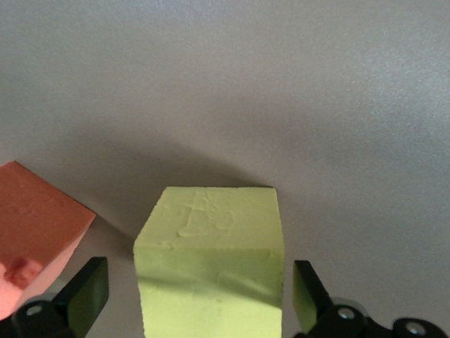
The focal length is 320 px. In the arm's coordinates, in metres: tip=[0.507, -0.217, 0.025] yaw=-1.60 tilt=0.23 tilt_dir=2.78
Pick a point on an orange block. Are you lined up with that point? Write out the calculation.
Orange block: pixel (22, 228)
Where the gripper would land: (200, 276)
Gap right in the image ≈ -0.088 m
Gap up in the image ≈ 0.030 m
Image right, in the arm's axes = (cos(yaw), sin(yaw)) = (cos(-1.60), sin(-1.60)) = (-0.029, -1.000)
Image up, in the arm's axes = (-sin(yaw), cos(yaw)) = (1.000, -0.029)
Move = gap right * image right + gap up * image up = -0.088 * (-0.029, -1.000) + 0.030 * (1.000, -0.029) = (0.033, 0.087) m
Target = tip + move = (0.507, -0.217) + (0.033, 0.087) = (0.540, -0.130) m
Distance to move = sqrt(0.033^2 + 0.087^2) = 0.093 m
Lined up (within 0.02 m)? 0.093 >= 0.02, so no
